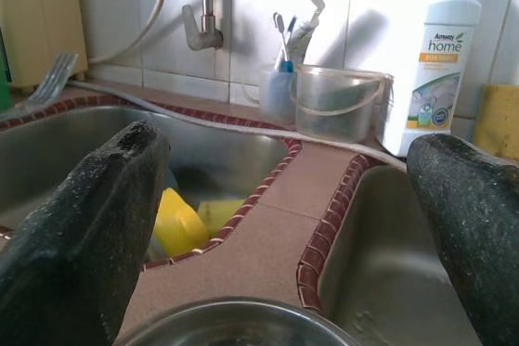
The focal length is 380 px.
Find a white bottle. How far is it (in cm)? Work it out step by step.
Position in the image: (423, 96)
Edges: (401, 51), (464, 68)
Size in pixels = sqrt((464 - 401)^2 + (68 - 51)^2) = 65 px
True size: about 7.3 cm
Depth = focal length * true size / size in pixels = 380 * 7.3 / 65 = 42.7 cm
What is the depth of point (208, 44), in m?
0.587
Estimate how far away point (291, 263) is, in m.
0.274
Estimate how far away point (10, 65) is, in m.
0.577
